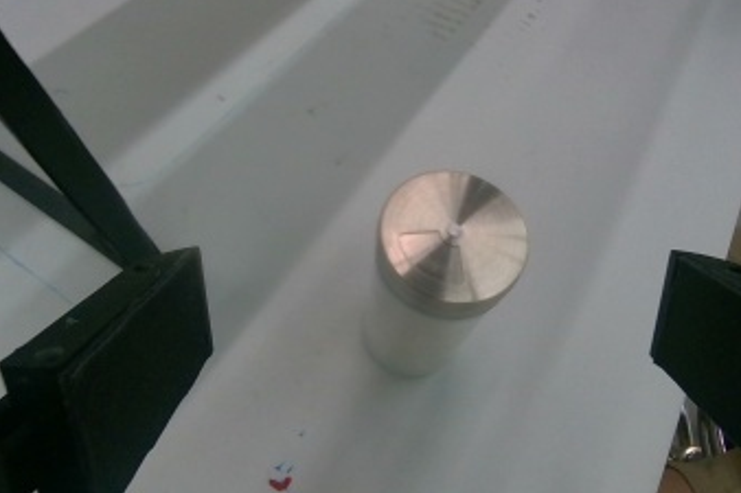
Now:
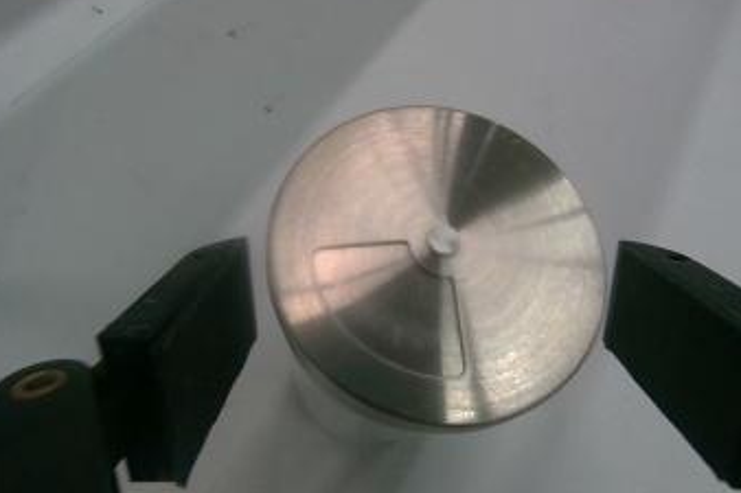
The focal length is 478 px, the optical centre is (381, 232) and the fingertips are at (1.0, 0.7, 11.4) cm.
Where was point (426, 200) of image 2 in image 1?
[447, 213]
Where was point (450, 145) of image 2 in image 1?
[460, 189]
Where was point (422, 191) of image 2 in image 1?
[445, 210]
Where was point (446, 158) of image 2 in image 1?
[457, 195]
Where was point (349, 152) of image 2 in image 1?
[410, 193]
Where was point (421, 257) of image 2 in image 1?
[444, 237]
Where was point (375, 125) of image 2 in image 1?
[422, 181]
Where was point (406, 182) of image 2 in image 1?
[437, 206]
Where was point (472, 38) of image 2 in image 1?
[480, 104]
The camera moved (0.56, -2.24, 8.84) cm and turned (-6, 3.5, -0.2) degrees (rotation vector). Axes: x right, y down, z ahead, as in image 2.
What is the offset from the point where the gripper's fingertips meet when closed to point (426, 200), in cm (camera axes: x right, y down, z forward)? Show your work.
Same point in image 1: (447, 213)
Lens distortion: small
Corrected for the turn = (447, 213) rotated by (6, -3.5, 0.2) degrees = (418, 163)
Disparity in y = 163 - 200 = -37 px
Pixels from centre = 163 - 232 = -69 px
Depth = (focal length * move down - pixels from centre * move ahead) / disparity = (478 * (-2.24) - (-69) * 8.84) / (-37) = (-1070.72 - (-609.96)) / (-37) = -460.76 / (-37) = 12.5 cm
Right of the camera = (x - centre x) * depth / focal length = (426 - 381) * 12.5 / 478 = 1.2 cm
Down from the camera = (y - centre y) * depth / focal length = (200 - 232) * 12.5 / 478 = -0.8 cm
Offset = (right, down, depth) - fingertips = (1.2, -0.8, 12.5) - (1.0, 0.7, 11.4) = (0.2, -1.5, 1.1) cm
Between the fingers? maybe
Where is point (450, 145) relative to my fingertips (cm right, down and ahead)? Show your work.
Same point in image 1: (460, 189)
Lens distortion: small, but the shift is too small to rely on once the turn is undone
Depth by eye ~ 13.8 cm
Right of the camera = (x - centre x) * depth / focal length = (450 - 381) * 13.8 / 478 = 2.0 cm
Down from the camera = (y - centre y) * depth / focal length = (145 - 232) * 13.8 / 478 = -2.5 cm
Offset = (right, down, depth) - fingertips = (2.0, -2.5, 13.8) - (1.0, 0.7, 11.4) = (1.0, -3.2, 2.4) cm
Between the fingers? no
